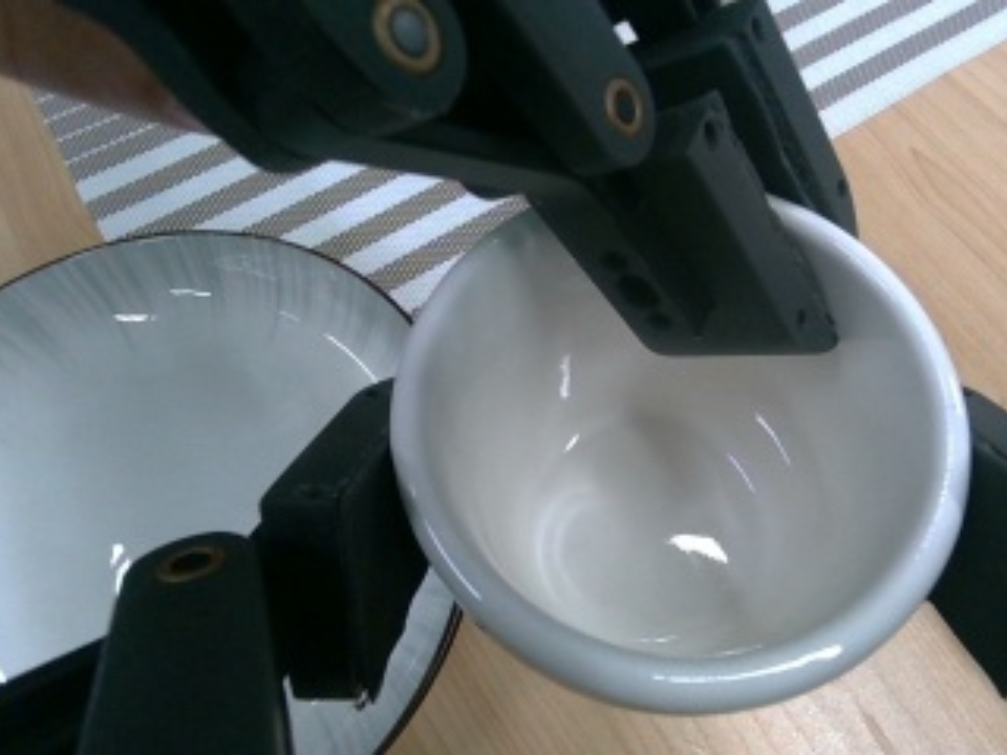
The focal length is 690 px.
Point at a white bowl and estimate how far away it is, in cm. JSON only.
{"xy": [684, 511], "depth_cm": 9.5}
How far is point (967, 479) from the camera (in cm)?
6.7
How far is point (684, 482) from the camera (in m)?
0.10
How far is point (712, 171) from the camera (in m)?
0.07
